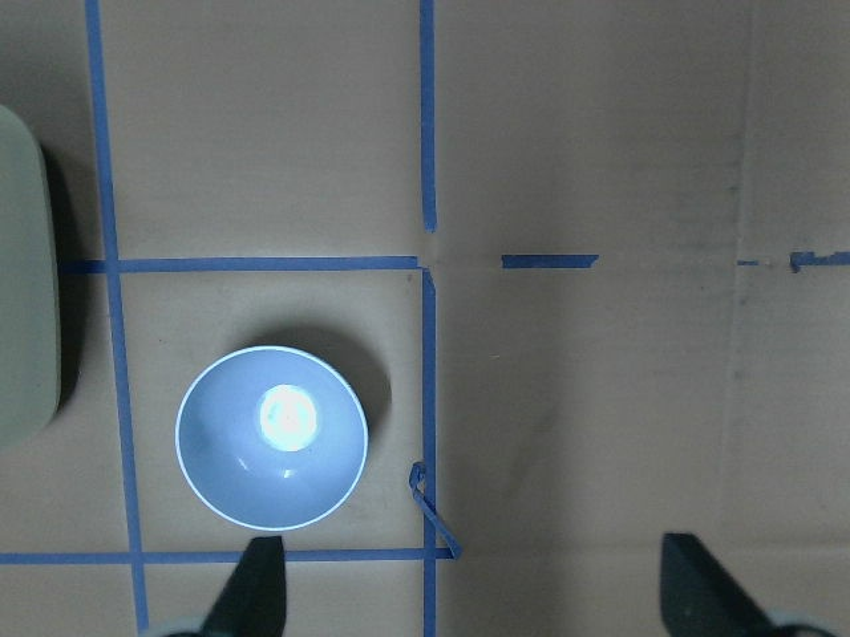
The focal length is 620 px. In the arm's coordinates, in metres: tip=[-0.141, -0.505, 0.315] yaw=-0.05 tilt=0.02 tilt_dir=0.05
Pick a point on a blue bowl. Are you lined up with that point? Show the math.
Blue bowl: pixel (270, 437)
Where the gripper would land: (437, 350)
Gap right in the picture ≈ -0.133 m
Gap up in the picture ≈ -0.065 m
Picture right, in the arm's axes = (cos(yaw), sin(yaw)) = (cos(-0.05), sin(-0.05)) = (0.999, -0.050)
Picture up, in the arm's axes = (-sin(yaw), cos(yaw)) = (0.050, 0.999)
Move = gap right × picture right + gap up × picture up = -0.133 × (0.999, -0.050) + (-0.065) × (0.050, 0.999) = (-0.136, -0.058) m
Target = tip + move = (-0.141, -0.505) + (-0.136, -0.058) = (-0.277, -0.563) m
Length of the move = √((-0.136)² + (-0.058)²) = 0.148 m
Lined up (within 0.02 m)? 0.148 ≥ 0.02, so no
